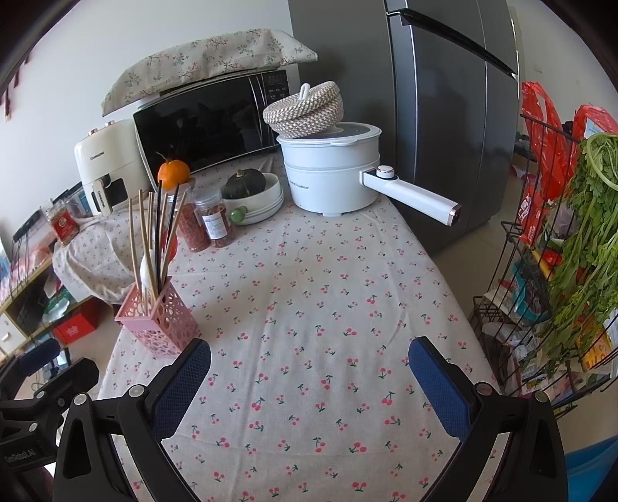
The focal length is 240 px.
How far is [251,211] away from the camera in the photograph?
1.636ft

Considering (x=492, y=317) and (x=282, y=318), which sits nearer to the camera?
(x=282, y=318)

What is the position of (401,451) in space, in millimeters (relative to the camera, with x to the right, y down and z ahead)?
(93, 184, 178)

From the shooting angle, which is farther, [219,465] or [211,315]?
[211,315]

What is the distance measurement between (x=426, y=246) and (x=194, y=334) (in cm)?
74.7

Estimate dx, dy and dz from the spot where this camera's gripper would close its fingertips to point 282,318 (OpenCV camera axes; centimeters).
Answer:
(-4.3, 3.1, 21.0)

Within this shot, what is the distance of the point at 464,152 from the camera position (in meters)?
0.571

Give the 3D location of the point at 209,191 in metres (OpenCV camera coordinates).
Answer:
(-0.208, -0.165, 0.439)

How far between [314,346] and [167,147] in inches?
24.21

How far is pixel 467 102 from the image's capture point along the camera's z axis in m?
0.456

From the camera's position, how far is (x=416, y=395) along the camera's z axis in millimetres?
225

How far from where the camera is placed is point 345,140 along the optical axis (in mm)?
388

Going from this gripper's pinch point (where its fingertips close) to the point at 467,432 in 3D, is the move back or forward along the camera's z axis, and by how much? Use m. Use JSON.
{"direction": "back", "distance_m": 0.078}

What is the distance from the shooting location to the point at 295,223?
1.713 feet

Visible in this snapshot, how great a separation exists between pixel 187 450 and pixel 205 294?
26.7cm

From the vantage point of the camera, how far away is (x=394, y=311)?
1.055ft

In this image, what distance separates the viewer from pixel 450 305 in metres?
0.307

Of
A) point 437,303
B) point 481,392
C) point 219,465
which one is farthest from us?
point 437,303

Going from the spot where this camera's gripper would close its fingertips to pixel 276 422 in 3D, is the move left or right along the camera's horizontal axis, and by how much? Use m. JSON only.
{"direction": "left", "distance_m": 0.039}

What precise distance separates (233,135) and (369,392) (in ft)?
2.243

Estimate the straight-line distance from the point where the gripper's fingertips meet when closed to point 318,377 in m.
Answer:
0.163

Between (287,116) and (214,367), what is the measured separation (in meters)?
0.437

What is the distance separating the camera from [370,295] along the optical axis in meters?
0.351

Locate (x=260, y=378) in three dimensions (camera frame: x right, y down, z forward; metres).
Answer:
(-0.063, 0.133, 0.272)

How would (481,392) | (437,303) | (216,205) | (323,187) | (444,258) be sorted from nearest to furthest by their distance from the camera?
(481,392)
(437,303)
(216,205)
(323,187)
(444,258)

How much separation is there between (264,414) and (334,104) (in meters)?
0.518

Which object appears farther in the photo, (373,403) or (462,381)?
(373,403)
